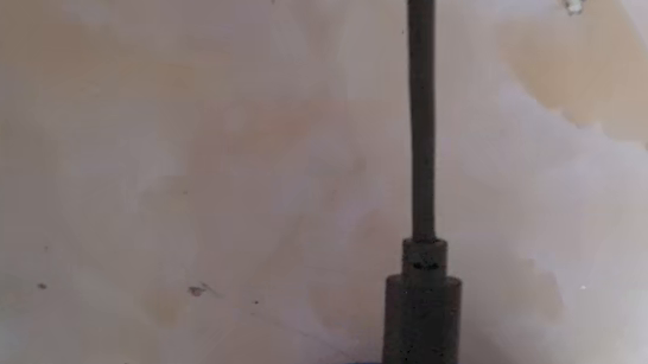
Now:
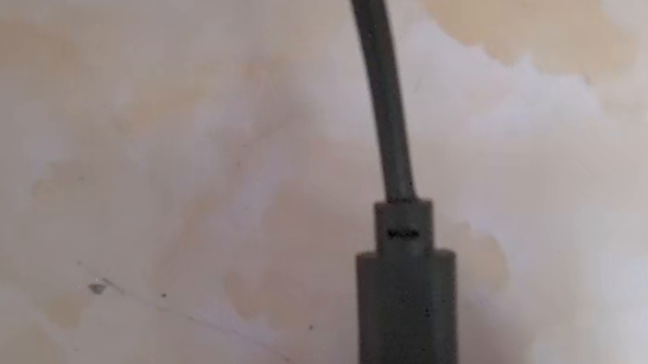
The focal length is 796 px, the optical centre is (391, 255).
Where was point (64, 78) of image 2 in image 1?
[182, 101]
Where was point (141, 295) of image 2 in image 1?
[236, 300]
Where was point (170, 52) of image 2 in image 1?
[282, 87]
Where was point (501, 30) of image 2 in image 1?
[578, 97]
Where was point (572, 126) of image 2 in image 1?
[630, 185]
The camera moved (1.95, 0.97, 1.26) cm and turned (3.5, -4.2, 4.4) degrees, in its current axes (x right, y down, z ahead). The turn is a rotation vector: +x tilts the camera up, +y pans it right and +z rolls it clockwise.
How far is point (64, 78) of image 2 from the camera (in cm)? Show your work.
Match in image 1: (182, 101)
Lens distortion: small, but non-square pixels can throw off triangulation
Depth ≈ 10.1 cm
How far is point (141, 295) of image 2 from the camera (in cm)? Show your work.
Match in image 1: (236, 300)
Lens distortion: small
Without the rotation = (236, 300) rotated by (-3.5, 4.2, -4.4) degrees = (301, 358)
Disparity in x = 301 - 141 = 160 px
Pixels from centre = 301 - 391 = -90 px
Depth = (focal length × move right - pixels from centre × move ahead) / disparity = (796 × 1.95 - (-90) × 1.26) / 160 = (1552.2 - (-113.4)) / 160 = 1665.6 / 160 = 10.4 cm
